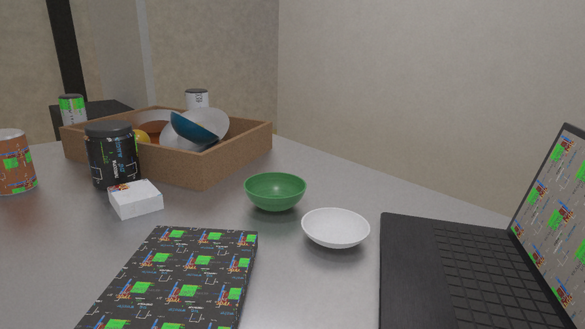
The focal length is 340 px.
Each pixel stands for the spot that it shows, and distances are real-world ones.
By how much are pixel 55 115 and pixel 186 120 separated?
1.420m

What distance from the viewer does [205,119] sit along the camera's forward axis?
888mm

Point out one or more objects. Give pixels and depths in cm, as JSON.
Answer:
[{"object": "jar", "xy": [111, 153], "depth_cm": 62.2}, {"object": "bowl", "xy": [275, 189], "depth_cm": 65.4}]

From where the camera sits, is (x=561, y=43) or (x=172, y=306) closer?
(x=172, y=306)

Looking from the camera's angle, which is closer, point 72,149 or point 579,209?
point 579,209

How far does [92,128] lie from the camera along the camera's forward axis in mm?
614

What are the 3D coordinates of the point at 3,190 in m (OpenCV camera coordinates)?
(-0.521, 0.048, 0.609)

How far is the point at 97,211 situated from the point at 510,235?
2.219 ft

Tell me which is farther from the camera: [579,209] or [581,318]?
[579,209]

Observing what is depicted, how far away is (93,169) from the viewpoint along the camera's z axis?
63.4cm

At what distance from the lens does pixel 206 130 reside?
0.743 meters

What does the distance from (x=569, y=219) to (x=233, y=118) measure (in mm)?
741

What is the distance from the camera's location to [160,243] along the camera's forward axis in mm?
454

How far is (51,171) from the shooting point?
72.9 cm

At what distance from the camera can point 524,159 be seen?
0.810 metres

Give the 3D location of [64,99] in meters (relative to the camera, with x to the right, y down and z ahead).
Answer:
(-0.548, -0.156, 0.811)

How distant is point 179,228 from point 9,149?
37.3cm

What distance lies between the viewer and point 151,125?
34.62 inches
